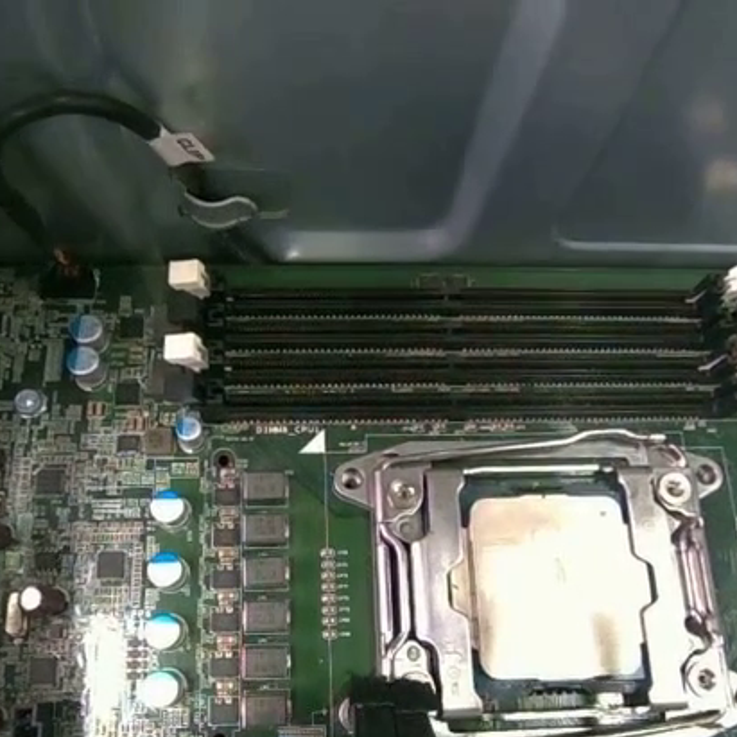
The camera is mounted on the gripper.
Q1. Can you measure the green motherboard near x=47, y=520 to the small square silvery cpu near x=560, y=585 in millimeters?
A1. 127 millimeters

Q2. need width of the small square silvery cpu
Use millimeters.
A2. 50 millimeters

